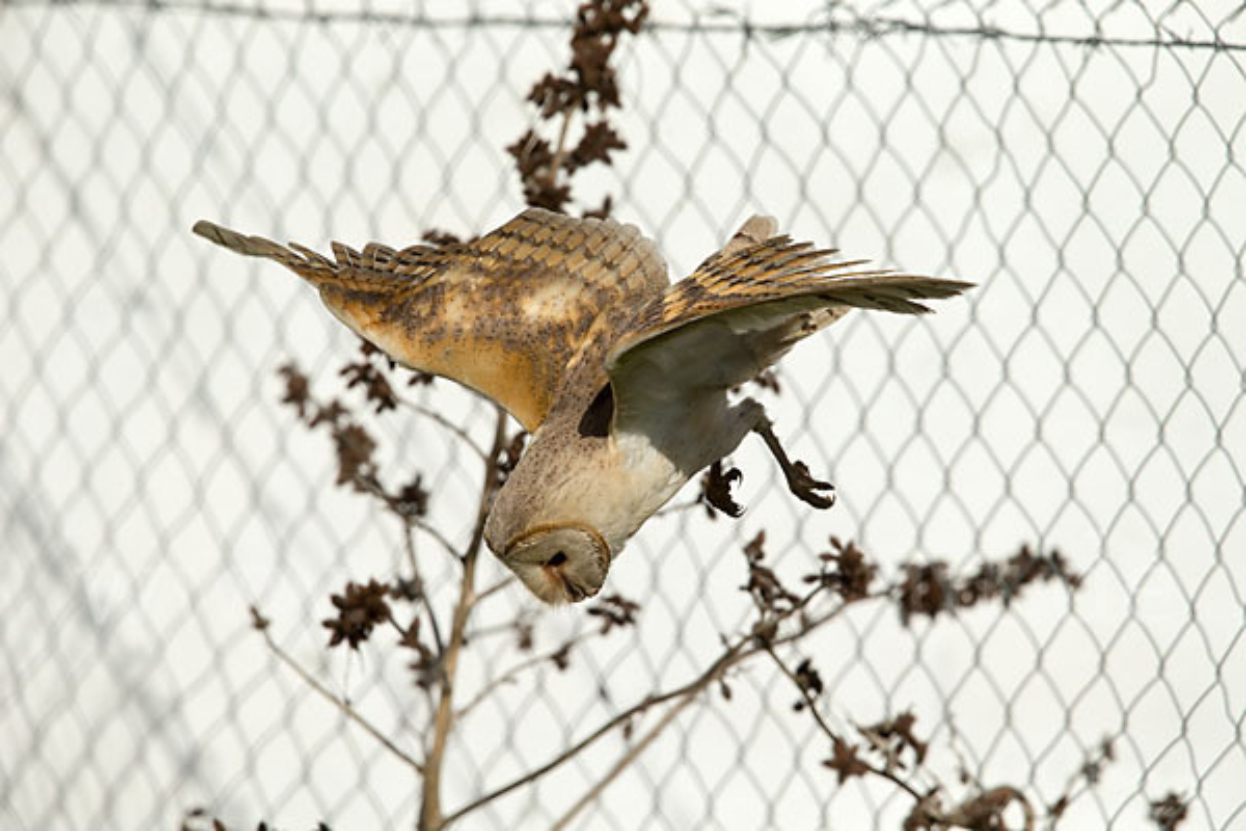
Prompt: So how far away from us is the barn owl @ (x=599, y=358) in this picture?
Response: 1.95 meters

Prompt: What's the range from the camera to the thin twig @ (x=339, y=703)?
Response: 2.25 meters

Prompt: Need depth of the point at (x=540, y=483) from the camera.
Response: 1.84 meters

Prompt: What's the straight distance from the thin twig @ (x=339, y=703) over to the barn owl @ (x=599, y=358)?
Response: 0.46 meters

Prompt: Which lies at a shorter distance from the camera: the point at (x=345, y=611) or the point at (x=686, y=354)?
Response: the point at (x=686, y=354)

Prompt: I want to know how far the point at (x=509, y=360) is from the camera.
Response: 2.01 meters

